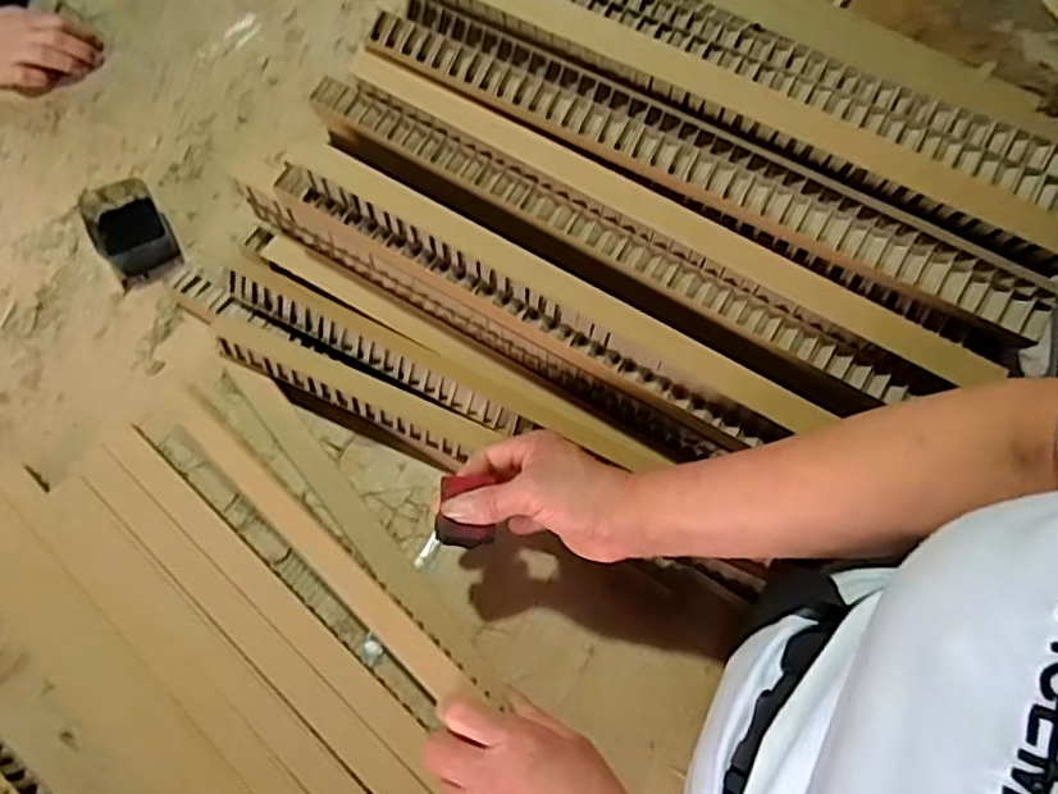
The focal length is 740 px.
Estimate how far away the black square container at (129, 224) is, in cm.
68.6
